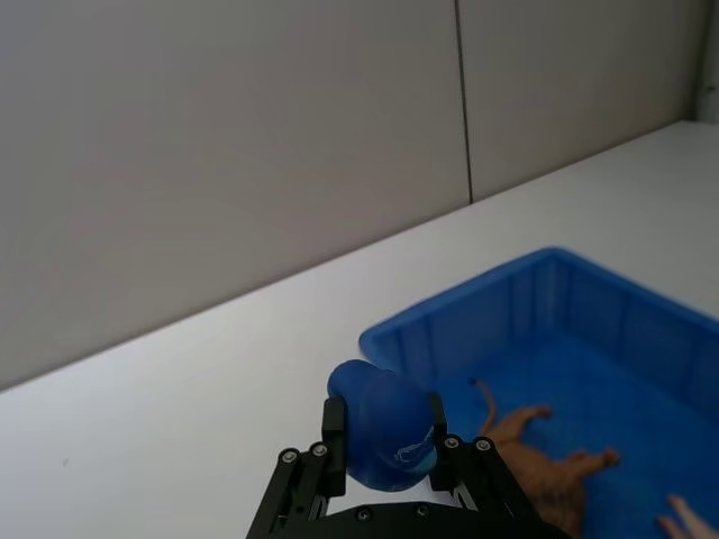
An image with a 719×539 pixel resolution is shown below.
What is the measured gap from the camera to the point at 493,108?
0.56 m

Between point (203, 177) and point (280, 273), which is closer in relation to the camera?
point (203, 177)

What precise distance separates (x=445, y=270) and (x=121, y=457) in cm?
33.1

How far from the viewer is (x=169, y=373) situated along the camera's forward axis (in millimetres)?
397

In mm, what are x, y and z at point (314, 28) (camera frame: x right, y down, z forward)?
(-47, -230, 433)

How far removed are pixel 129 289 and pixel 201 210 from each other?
0.355ft

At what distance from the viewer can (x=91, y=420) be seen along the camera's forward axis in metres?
0.36

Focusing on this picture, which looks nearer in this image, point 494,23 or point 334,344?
point 334,344

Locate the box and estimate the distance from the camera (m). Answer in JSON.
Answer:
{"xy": [528, 270], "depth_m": 0.323}

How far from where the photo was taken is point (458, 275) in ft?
1.49

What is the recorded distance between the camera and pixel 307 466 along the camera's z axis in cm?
14.8

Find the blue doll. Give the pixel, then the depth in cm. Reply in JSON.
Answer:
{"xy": [382, 439], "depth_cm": 14.8}

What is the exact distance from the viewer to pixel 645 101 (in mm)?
669

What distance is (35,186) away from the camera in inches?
14.97

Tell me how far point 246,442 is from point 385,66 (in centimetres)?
39.4

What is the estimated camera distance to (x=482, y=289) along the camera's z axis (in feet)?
1.01

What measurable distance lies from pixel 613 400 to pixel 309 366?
22.8 centimetres

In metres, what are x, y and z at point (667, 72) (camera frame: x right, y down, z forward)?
(0.464, -0.288, 0.664)
